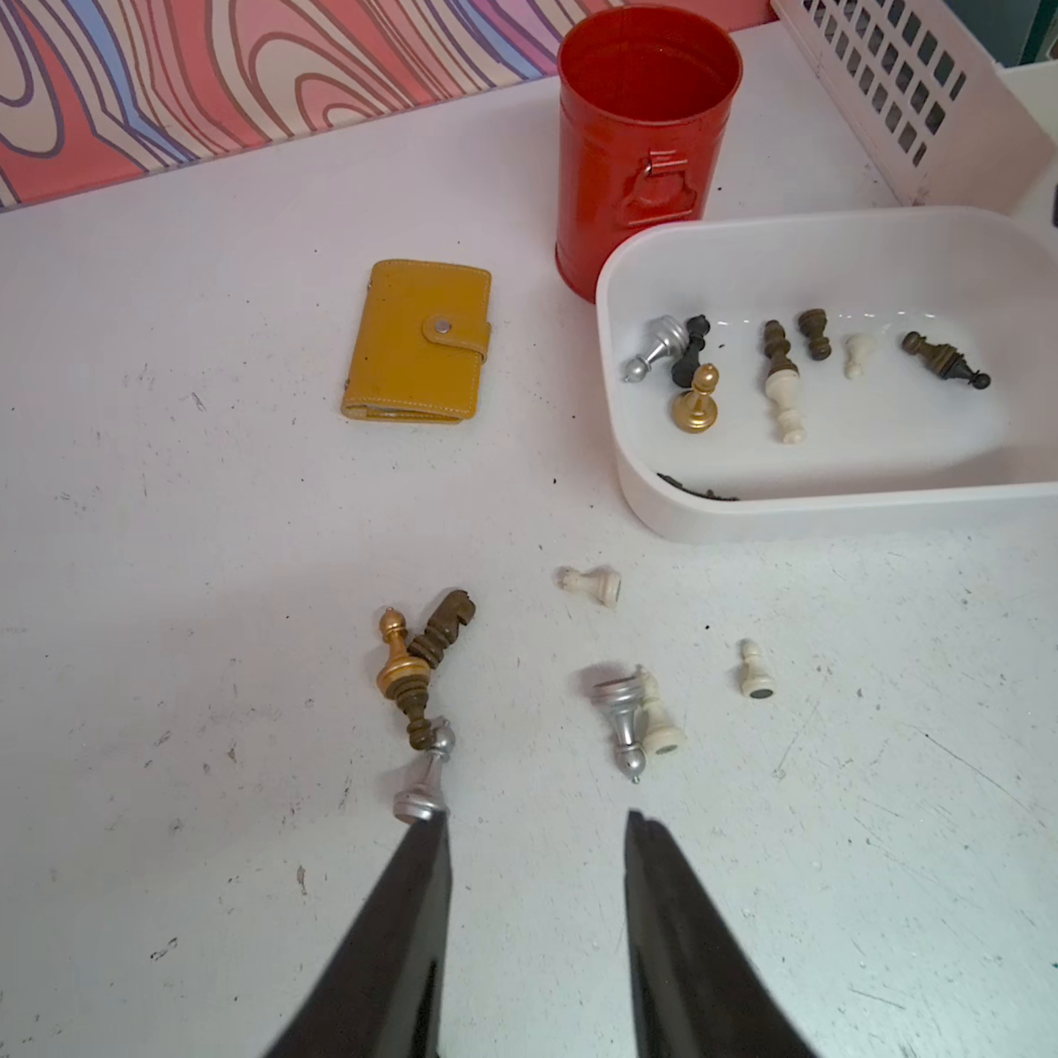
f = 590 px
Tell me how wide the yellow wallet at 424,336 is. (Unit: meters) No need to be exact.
About 0.08 meters
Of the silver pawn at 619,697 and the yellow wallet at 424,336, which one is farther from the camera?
The yellow wallet
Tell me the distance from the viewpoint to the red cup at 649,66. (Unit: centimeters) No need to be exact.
About 34 centimeters
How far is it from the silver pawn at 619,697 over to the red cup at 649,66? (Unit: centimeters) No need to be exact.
About 33 centimeters
